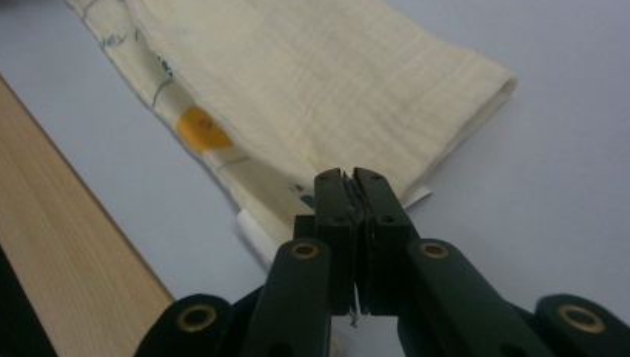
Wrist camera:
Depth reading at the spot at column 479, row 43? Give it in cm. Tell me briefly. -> Roughly 18.8 cm from the viewpoint.
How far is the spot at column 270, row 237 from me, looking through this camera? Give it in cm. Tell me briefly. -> About 12.5 cm.
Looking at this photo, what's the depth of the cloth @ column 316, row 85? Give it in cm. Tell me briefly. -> Close to 18.0 cm.
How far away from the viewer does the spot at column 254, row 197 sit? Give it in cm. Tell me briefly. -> Around 13.8 cm.
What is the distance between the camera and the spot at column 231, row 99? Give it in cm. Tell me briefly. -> About 17.9 cm from the camera.
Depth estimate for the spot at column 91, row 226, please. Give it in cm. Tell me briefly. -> Around 16.3 cm.
